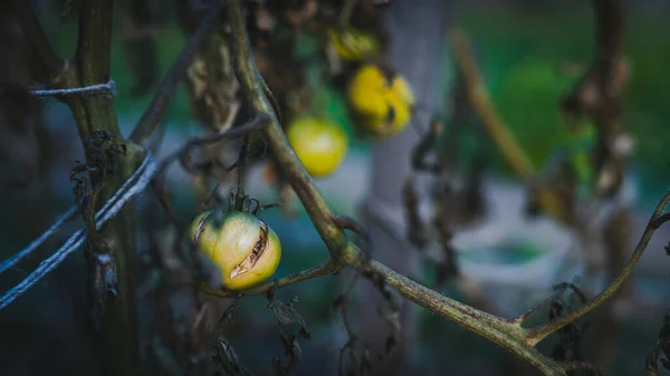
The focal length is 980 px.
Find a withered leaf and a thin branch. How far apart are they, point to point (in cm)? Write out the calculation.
Withered leaf: at (288, 316), depth ≈ 53.6 cm
Thin branch: at (497, 123), depth ≈ 101.7 cm
Difference in the image plane ≈ 23.8 cm
Depth difference = 101.7 − 53.6 = 48.1 cm
Total distance = √(difference in the image plane² + depth difference²) = √(23.8² + 48.1²) = 53.7 cm
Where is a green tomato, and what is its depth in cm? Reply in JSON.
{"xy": [237, 248], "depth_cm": 53.6}
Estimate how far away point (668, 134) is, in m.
1.48
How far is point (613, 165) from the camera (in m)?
0.88
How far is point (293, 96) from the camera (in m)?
0.77
